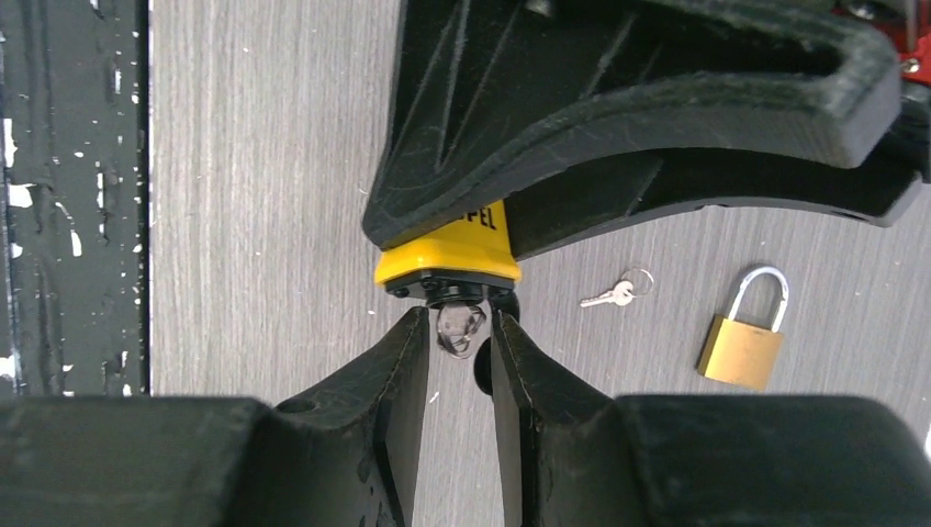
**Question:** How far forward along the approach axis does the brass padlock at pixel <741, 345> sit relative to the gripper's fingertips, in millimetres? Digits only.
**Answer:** 109

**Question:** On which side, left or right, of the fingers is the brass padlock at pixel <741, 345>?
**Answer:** right

